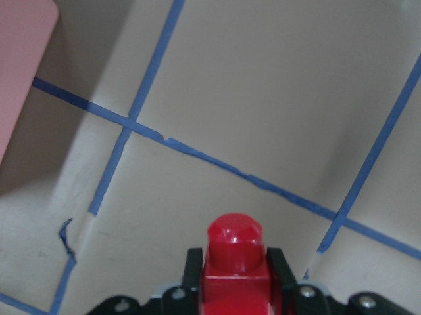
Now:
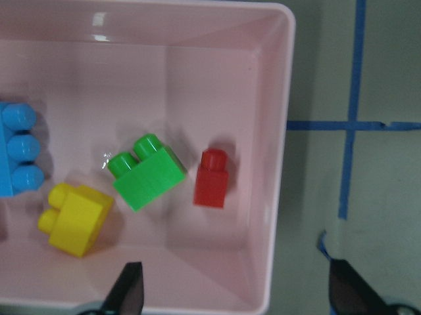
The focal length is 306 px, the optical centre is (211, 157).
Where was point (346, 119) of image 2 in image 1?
[126, 116]
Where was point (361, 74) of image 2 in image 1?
[156, 76]
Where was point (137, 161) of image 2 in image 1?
out of view
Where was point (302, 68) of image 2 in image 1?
[99, 45]
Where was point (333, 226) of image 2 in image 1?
[81, 218]
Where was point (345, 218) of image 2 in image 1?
[95, 215]
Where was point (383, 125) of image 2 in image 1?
[161, 137]
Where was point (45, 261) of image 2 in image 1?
out of view
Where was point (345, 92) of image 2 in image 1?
[134, 87]
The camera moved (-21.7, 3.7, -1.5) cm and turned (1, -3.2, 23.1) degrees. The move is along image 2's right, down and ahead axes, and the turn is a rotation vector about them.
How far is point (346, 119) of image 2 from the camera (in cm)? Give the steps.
Same point in image 1: (126, 116)
Lens distortion: small
Corrected for the turn = (126, 116) rotated by (-1, 3.2, -23.1) degrees = (136, 154)
Disparity in x = 136 - 346 = -210 px
Pixels from centre = 136 - 211 = -75 px
Depth = (focal length * move right - pixels from centre * move ahead) / disparity = (306 * (-21.7) - (-75) * (-1.5)) / (-210) = (-6640.2 - 112.5) / (-210) = -6752.7 / (-210) = 32.2 cm
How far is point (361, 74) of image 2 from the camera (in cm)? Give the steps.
Same point in image 1: (156, 76)
Lens distortion: small
Corrected for the turn = (156, 76) rotated by (-1, 3.2, -23.1) degrees = (147, 107)
Disparity in x = 147 - 361 = -214 px
Pixels from centre = 147 - 211 = -64 px
Depth = (focal length * move right - pixels from centre * move ahead) / disparity = (306 * (-21.7) - (-64) * (-1.5)) / (-214) = (-6640.2 - 96) / (-214) = -6736.2 / (-214) = 31.5 cm
